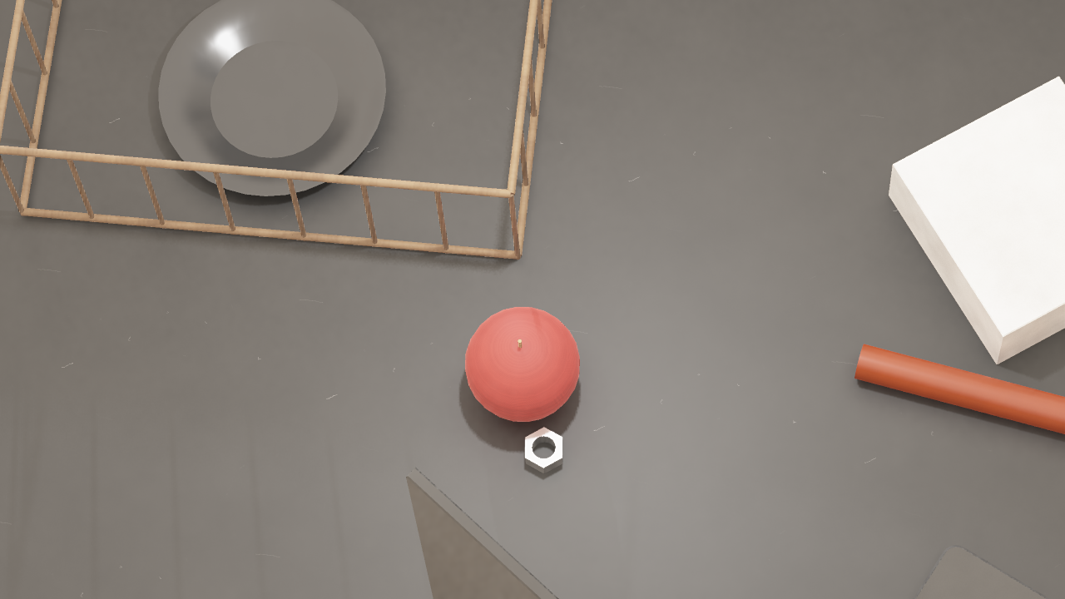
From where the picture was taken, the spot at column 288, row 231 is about two hundred sixty-six centimetres away.
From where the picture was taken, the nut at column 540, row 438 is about two hundred fifty-nine centimetres away.
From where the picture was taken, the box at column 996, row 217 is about two hundred fifty-nine centimetres away.
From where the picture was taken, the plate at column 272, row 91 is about two hundred seventy centimetres away.
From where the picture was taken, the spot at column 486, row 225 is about two hundred sixty-six centimetres away.
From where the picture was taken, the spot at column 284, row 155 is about two hundred sixty-eight centimetres away.
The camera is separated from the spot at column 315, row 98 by two hundred seventy centimetres.
